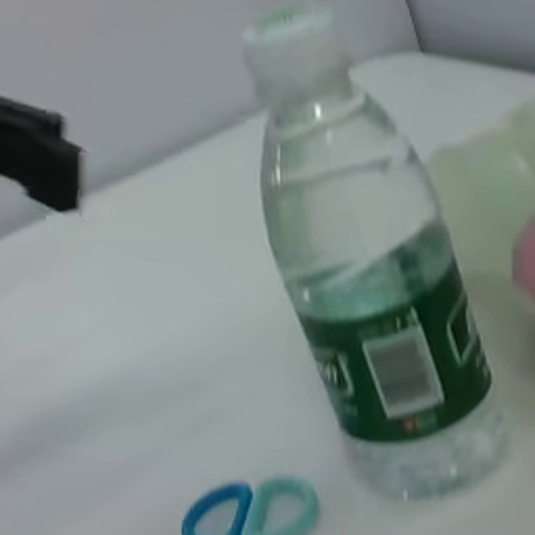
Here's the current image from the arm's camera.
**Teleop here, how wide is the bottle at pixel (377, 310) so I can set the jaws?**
Around 5.7 cm.

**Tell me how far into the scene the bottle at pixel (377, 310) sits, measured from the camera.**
Around 41.6 cm.

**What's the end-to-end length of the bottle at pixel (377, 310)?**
Around 17.6 cm.

